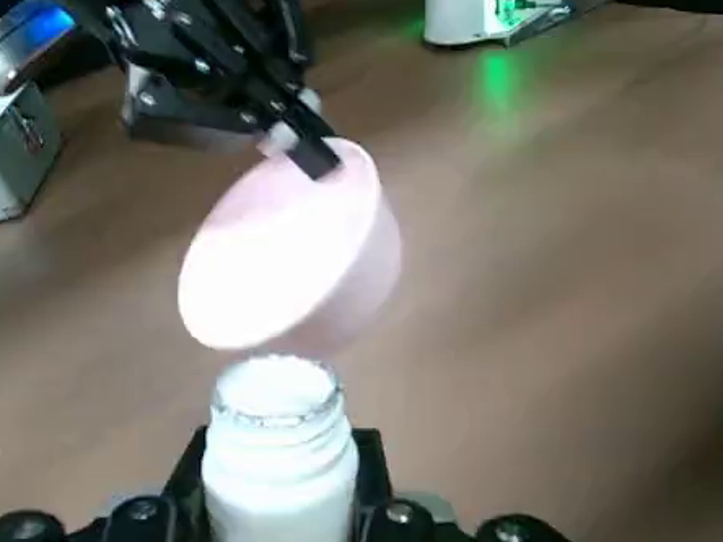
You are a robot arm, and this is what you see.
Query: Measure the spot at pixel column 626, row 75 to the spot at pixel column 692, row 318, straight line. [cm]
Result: Just about 41.7 centimetres.
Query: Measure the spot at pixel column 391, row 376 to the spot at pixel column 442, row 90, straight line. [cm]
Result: Just about 50.5 centimetres.
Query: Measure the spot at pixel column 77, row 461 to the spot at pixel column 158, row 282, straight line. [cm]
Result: Just about 21.8 centimetres.
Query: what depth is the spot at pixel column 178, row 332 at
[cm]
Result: 58.5 centimetres, roughly.
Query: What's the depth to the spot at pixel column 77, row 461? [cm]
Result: Looks like 48.9 centimetres.
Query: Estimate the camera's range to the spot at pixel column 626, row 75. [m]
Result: It's roughly 0.781 metres from the lens.
